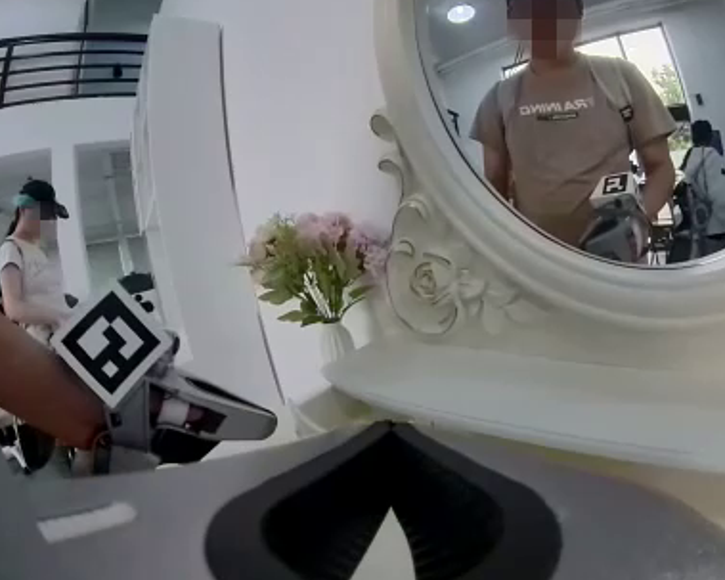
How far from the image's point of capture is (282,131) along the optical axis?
23.90 inches

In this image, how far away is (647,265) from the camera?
0.621 feet

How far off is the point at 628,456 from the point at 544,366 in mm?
139

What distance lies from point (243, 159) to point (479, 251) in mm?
776

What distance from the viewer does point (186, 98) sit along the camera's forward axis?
0.763 m

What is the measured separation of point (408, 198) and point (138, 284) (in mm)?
2130

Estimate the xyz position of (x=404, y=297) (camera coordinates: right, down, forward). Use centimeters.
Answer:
(5.8, 1.1, 39.8)

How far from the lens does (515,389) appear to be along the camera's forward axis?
24.6cm

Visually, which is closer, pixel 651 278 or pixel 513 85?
pixel 651 278

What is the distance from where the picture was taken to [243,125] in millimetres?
761

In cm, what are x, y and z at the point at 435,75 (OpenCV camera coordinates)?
(8.5, -26.7, 30.4)

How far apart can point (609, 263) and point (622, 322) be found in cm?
5.6

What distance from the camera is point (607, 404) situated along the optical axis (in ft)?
0.598

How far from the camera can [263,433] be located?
24.3cm

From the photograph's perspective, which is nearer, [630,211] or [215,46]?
[630,211]

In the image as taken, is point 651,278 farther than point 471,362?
No

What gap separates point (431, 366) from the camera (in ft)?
1.099
